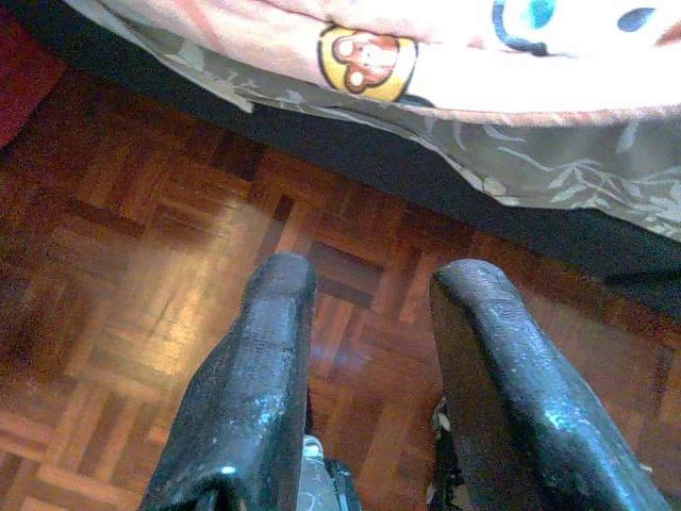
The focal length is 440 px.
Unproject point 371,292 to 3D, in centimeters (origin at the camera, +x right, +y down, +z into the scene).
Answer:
(4.4, 7.4, 72.9)

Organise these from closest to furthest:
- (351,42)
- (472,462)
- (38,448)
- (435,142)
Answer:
(472,462) → (351,42) → (435,142) → (38,448)

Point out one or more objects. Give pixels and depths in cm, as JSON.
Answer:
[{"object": "parquet floor", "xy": [159, 277], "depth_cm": 69.1}]

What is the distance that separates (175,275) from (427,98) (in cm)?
53.0

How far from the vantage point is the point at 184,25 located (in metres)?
0.32

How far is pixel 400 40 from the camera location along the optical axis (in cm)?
29.7

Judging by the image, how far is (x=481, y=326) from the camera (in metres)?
0.07

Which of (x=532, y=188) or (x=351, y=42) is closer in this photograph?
(x=351, y=42)

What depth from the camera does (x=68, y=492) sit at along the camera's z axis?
63.7 cm

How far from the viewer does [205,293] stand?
69.5cm

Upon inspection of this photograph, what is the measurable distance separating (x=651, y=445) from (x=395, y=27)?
85.4 cm

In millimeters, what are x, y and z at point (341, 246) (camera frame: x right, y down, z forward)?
(-8, -3, 730)

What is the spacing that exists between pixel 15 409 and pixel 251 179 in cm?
50.2

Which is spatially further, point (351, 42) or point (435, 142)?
point (435, 142)

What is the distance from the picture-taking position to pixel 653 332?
2.576 ft

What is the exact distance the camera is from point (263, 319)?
69 mm

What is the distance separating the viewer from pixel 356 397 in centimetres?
70.7

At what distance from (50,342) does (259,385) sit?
2.503 ft
